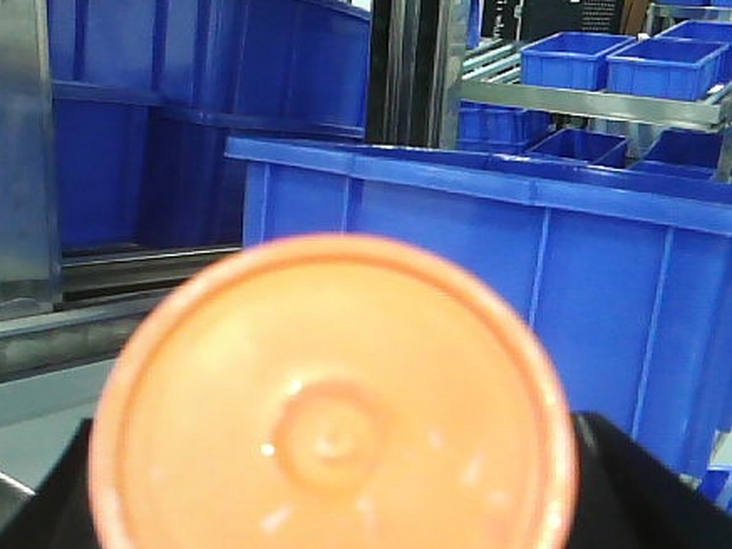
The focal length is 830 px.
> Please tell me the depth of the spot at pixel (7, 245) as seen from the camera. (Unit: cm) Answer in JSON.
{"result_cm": 57.4}
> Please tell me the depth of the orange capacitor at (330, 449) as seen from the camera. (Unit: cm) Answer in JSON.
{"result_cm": 9.1}
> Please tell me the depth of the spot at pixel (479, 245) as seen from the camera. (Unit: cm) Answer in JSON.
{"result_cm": 52.9}
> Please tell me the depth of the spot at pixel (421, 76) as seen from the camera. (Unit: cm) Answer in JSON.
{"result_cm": 100.5}
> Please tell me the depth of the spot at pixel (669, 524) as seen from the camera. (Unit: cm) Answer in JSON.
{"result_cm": 8.9}
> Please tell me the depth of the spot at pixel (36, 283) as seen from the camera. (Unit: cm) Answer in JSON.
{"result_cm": 59.9}
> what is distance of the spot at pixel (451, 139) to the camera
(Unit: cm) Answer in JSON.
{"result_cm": 105.0}
